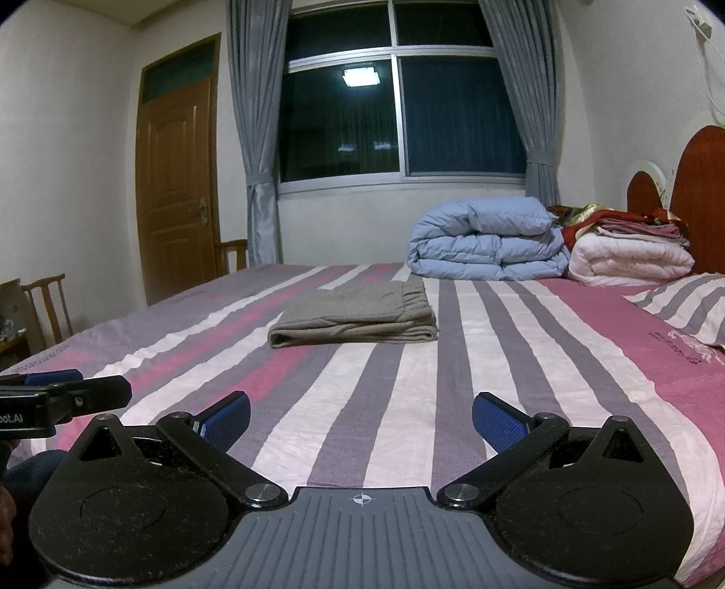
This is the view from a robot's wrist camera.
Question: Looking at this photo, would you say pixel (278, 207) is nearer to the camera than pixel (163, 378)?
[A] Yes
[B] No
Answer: B

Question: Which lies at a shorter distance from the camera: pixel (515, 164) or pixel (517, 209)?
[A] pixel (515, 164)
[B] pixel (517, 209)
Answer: B

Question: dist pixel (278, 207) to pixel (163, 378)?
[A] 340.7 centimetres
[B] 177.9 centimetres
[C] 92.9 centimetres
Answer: B

